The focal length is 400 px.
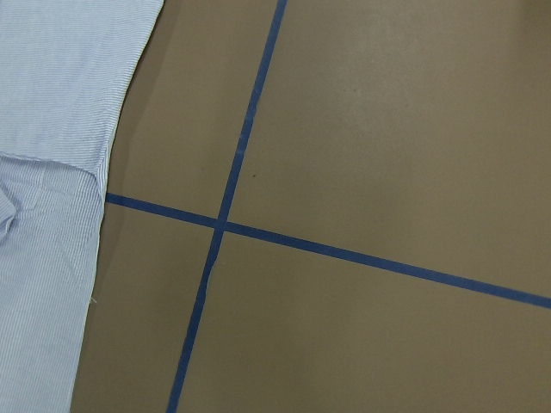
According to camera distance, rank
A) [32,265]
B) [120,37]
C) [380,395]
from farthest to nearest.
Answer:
[120,37] → [32,265] → [380,395]

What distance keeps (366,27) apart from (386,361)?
1.126 ft

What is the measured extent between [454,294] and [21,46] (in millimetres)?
530

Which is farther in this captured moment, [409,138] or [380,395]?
[409,138]

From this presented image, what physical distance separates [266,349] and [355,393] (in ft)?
0.306

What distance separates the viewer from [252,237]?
1.318 feet

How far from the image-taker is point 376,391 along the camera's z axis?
0.377 metres

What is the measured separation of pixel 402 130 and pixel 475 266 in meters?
0.153

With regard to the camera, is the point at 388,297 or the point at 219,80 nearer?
the point at 388,297

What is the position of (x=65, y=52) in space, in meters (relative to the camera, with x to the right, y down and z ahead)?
(-0.234, -0.168, 0.439)

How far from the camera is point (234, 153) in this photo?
414mm

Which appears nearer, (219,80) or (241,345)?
(241,345)

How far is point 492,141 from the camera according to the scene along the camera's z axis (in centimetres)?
40.4

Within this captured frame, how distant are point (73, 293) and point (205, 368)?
0.152 meters

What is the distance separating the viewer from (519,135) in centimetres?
40.4

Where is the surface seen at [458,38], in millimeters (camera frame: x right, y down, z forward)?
(193, -177, 421)

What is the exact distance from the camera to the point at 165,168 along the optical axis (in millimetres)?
416

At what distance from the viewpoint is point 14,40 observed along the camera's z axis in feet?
1.455

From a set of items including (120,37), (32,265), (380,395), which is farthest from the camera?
(120,37)

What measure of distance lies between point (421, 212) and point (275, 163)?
6.08 inches

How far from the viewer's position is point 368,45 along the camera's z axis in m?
0.424

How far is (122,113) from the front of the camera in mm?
427

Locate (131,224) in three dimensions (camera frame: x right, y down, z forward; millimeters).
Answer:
(-149, 19, 409)
